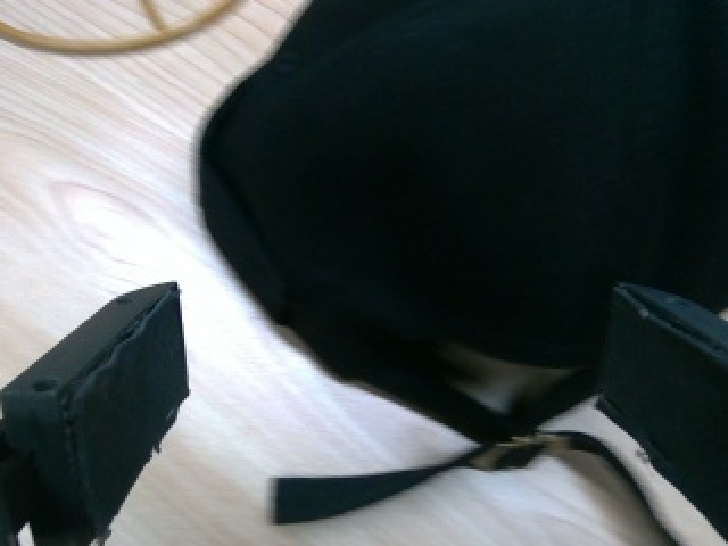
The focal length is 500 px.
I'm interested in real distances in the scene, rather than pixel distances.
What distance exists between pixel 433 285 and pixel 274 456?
0.08 m

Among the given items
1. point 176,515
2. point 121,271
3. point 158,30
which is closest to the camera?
point 176,515

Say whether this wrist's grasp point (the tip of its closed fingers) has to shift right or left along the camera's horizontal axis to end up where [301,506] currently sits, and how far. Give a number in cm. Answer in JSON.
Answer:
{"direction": "left", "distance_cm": 2.5}

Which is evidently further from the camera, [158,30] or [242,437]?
[158,30]

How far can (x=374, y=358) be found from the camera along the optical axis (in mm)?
168

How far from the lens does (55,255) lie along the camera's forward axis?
0.18 m

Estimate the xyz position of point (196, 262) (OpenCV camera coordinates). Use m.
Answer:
(-0.064, -0.004, 0.187)

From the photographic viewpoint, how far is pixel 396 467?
0.17 m

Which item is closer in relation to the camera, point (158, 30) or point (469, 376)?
point (469, 376)

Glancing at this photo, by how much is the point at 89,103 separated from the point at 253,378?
142 mm

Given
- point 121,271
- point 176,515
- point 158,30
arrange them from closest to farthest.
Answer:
point 176,515
point 121,271
point 158,30

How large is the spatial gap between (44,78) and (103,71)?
2.5 cm

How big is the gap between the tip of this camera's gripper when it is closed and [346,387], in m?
0.07

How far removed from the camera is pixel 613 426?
0.18 metres

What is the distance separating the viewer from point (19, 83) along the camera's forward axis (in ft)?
0.69

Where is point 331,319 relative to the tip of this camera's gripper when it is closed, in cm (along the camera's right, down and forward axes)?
(-1.6, 0.9, 5.0)

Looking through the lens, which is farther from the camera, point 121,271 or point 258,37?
point 258,37

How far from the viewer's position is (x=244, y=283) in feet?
0.60

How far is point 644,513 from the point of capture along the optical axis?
16.5 centimetres

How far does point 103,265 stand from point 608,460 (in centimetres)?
19.3

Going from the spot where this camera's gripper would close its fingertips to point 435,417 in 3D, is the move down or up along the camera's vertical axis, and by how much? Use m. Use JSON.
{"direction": "down", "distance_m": 0.042}

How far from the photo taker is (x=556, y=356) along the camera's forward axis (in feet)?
0.45

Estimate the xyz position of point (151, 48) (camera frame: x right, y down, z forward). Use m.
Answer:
(-0.098, -0.104, 0.224)

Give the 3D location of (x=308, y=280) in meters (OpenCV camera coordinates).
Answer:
(-0.018, 0.003, 0.158)

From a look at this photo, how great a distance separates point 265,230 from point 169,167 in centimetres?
6.8

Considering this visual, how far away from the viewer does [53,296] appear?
17.6 cm
